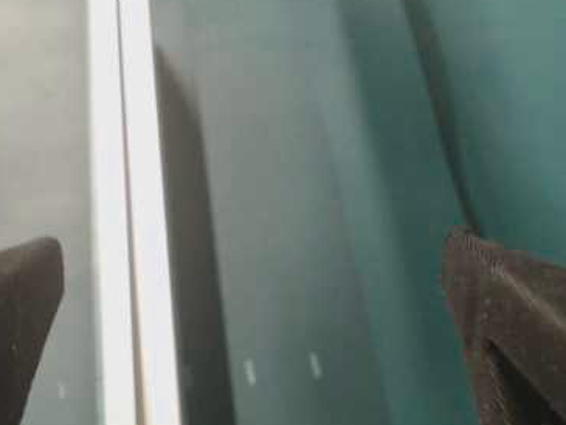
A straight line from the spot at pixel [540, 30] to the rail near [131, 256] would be 29.2 cm long.
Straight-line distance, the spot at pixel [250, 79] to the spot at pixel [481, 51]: 13.2 cm.
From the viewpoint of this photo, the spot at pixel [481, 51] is 58.3 cm away.
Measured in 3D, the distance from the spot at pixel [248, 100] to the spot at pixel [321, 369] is 17.3 cm.
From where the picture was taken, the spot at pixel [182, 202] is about 51.7 cm away.
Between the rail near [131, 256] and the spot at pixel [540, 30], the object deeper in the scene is the spot at pixel [540, 30].
